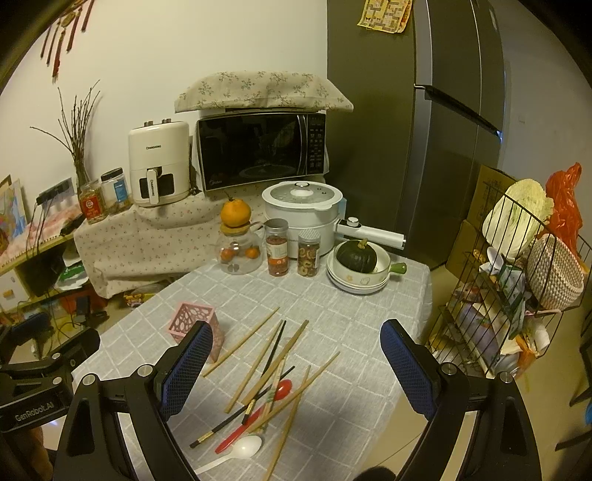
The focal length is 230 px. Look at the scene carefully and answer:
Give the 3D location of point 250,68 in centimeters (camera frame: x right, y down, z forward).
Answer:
(-20.5, -84.2, 72.1)

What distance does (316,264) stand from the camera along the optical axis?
59.8 cm

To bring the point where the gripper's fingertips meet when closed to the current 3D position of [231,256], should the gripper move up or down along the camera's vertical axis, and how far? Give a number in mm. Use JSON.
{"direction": "up", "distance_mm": 45}

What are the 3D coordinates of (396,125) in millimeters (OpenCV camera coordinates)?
(339, -459, 629)

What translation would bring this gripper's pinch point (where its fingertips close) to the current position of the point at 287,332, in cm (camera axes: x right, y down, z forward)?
(-2.1, 11.5, 33.1)

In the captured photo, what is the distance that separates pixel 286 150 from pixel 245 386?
69.3cm

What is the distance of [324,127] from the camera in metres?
0.709

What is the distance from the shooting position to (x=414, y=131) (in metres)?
0.571

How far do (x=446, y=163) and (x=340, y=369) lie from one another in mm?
751

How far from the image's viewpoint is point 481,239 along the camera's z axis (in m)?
0.424

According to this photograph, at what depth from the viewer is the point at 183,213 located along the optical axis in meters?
0.706

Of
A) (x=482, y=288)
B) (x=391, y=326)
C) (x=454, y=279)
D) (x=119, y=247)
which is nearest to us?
(x=391, y=326)

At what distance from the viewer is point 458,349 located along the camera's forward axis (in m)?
0.449

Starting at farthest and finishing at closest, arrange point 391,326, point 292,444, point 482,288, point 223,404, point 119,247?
point 119,247 > point 482,288 > point 223,404 > point 292,444 > point 391,326

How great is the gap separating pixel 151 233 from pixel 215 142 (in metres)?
0.387

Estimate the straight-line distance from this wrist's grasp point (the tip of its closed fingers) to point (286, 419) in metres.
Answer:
0.288

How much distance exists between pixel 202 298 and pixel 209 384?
0.235 metres

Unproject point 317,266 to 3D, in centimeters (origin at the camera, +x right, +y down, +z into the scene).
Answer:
(5.3, 1.8, 60.5)

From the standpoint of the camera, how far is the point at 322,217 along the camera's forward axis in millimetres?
587

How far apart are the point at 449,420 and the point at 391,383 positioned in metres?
0.381

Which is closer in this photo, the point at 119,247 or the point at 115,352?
the point at 115,352

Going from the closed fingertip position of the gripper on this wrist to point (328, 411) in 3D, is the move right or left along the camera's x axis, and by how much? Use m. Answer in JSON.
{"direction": "right", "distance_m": 0.050}

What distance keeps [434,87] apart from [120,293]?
4.278 feet

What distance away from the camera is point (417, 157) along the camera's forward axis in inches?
23.65

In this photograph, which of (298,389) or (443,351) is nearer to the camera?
(298,389)

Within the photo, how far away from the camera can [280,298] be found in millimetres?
541

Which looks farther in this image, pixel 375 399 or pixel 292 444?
pixel 375 399
